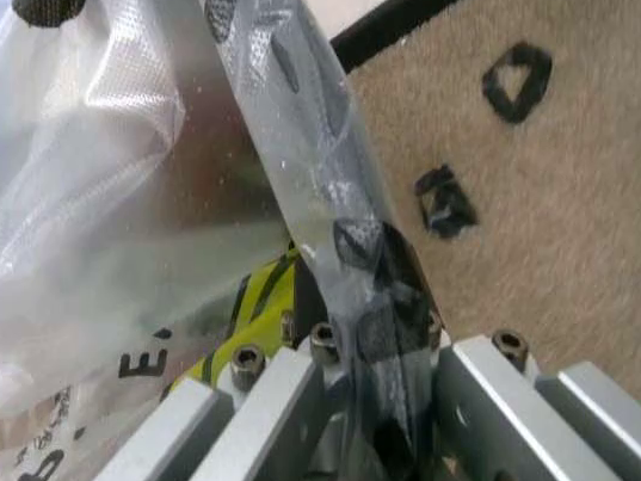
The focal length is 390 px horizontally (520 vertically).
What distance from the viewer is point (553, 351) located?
13.74 inches

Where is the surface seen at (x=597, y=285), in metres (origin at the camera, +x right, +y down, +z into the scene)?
(0.239, 0.029, 0.345)

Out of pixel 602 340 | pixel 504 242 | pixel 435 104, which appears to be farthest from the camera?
pixel 435 104

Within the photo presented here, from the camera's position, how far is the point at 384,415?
73 millimetres

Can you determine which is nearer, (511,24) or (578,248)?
(578,248)

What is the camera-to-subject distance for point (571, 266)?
0.357 metres

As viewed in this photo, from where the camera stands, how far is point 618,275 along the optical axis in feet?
1.112

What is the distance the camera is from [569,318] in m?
0.349

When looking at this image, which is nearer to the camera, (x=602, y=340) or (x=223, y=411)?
(x=223, y=411)

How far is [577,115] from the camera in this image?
37.9 cm

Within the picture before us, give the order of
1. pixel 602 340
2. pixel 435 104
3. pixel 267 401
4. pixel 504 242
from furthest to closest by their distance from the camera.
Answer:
pixel 435 104, pixel 504 242, pixel 602 340, pixel 267 401

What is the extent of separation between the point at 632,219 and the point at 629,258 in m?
0.026

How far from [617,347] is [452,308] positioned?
13.2 centimetres

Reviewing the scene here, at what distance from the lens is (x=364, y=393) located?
0.258 feet

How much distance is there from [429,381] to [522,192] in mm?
364

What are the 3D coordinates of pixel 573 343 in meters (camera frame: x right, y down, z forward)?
(0.218, 0.066, 0.343)

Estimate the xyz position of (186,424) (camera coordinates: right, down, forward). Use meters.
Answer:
(-0.021, 0.022, 0.061)

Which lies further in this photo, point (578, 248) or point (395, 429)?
point (578, 248)

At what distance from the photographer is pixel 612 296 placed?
1.108 feet

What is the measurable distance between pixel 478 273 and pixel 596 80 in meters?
0.176

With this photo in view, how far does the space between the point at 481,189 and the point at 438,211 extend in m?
0.046

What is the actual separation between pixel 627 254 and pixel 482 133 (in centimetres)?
15.2

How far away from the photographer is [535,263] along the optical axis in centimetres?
37.1
